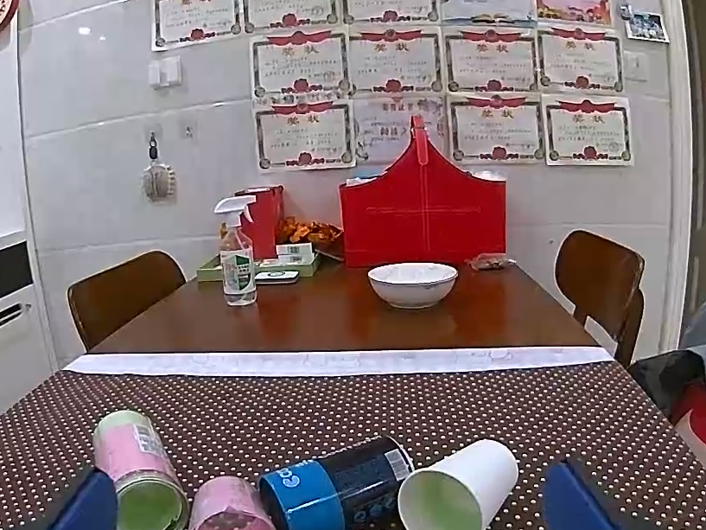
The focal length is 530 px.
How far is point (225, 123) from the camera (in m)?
1.470
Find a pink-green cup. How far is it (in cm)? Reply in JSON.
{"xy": [142, 480], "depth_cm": 38.6}
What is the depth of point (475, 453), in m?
0.399
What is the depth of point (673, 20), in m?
1.186
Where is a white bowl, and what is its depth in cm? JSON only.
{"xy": [411, 285], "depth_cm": 94.1}
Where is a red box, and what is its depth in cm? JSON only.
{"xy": [422, 216], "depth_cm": 129.0}
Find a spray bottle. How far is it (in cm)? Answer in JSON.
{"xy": [238, 255], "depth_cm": 105.1}
